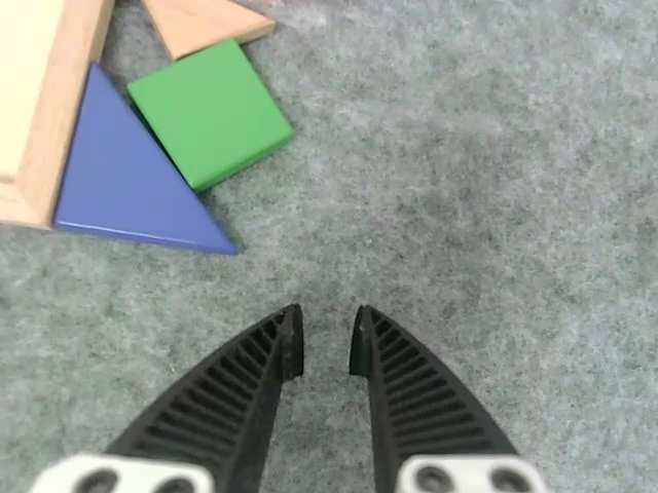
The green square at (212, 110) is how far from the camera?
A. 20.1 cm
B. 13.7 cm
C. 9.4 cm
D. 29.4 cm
B. 13.7 cm
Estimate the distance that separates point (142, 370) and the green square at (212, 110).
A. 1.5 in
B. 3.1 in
B. 3.1 in
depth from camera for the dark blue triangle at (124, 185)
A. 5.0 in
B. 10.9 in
A. 5.0 in
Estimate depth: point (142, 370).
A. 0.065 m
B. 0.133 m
B. 0.133 m
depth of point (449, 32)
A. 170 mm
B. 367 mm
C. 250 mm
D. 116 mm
A. 170 mm
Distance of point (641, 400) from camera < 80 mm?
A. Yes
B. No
B. No
